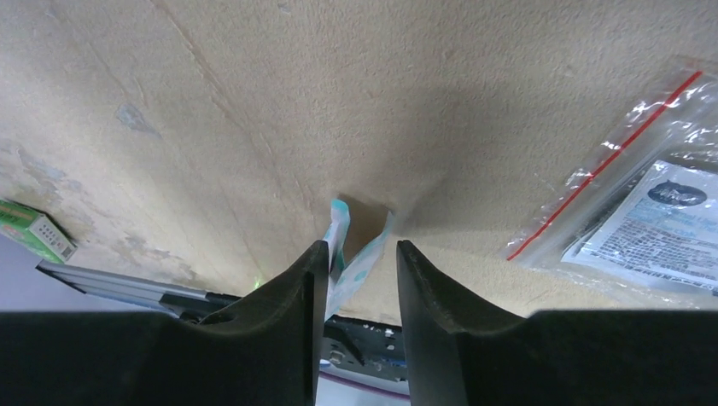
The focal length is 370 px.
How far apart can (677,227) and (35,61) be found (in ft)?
0.704

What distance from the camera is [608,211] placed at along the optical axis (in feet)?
0.353

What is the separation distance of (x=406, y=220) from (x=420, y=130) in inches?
1.87

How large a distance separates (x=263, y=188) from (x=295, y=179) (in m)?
0.021

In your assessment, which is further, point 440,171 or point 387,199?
point 387,199

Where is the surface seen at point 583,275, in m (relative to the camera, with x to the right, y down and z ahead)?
(0.086, 0.028, 0.139)

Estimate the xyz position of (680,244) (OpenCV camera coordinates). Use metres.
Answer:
(0.094, 0.012, 0.104)

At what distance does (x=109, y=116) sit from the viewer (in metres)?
0.148

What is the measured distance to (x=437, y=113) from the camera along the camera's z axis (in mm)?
101

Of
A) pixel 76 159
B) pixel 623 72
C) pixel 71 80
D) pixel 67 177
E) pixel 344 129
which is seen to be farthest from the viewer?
pixel 67 177

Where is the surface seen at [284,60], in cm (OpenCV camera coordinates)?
(-2.0, -3.9, 10.1)

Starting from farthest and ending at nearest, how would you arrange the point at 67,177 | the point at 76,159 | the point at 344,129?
the point at 67,177, the point at 76,159, the point at 344,129

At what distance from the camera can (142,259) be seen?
0.301 metres

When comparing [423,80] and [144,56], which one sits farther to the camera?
[144,56]

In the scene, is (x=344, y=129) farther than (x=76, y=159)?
No

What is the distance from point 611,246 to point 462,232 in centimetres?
4.9

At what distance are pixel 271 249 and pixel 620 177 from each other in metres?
0.164

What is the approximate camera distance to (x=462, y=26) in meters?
0.080

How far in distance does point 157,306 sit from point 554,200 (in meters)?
0.433

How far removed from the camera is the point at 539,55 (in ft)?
0.262

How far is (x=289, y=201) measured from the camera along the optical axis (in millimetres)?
160

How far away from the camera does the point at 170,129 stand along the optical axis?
0.470 ft

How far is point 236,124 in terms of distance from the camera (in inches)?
5.09
